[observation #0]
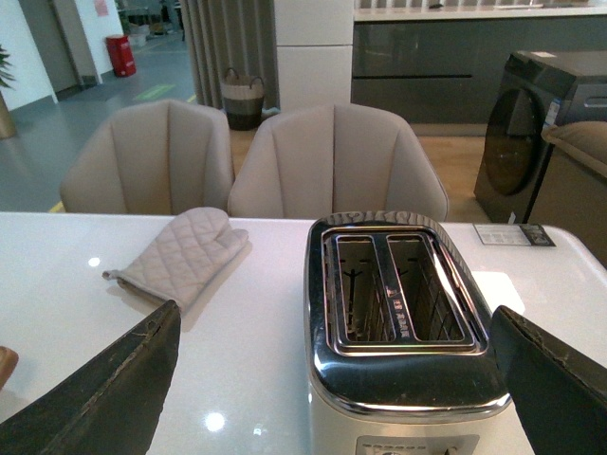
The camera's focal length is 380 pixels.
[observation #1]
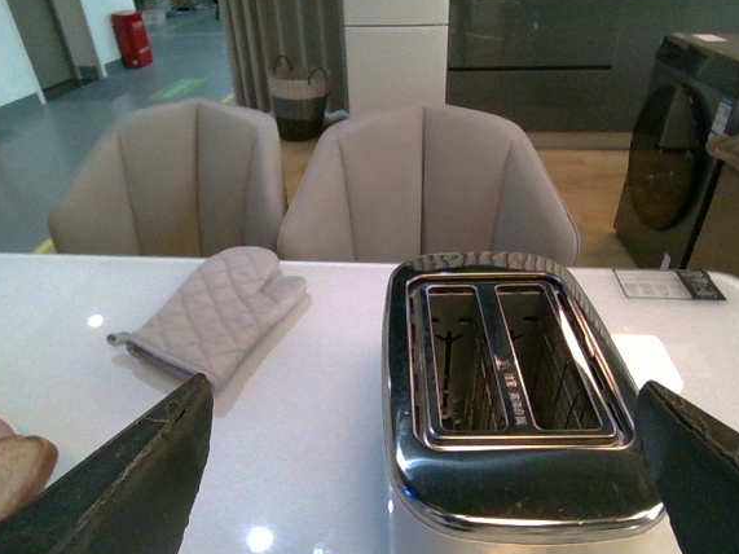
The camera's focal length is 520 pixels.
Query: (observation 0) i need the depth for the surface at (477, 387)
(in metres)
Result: From where the picture was taken, the surface at (477, 387) is about 0.251m away.
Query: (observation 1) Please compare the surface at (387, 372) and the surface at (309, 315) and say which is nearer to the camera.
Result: Between the surface at (387, 372) and the surface at (309, 315), the lens is nearest to the surface at (387, 372).
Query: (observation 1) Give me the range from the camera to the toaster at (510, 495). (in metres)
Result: The camera is separated from the toaster at (510, 495) by 0.251m.
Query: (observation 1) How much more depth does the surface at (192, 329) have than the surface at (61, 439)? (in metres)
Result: The depth offset of the surface at (192, 329) relative to the surface at (61, 439) is 0.093m.
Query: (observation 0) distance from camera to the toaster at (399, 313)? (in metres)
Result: Along the camera's viewing axis, the toaster at (399, 313) is 0.313m out.
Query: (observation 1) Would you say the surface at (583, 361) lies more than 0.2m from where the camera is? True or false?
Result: True
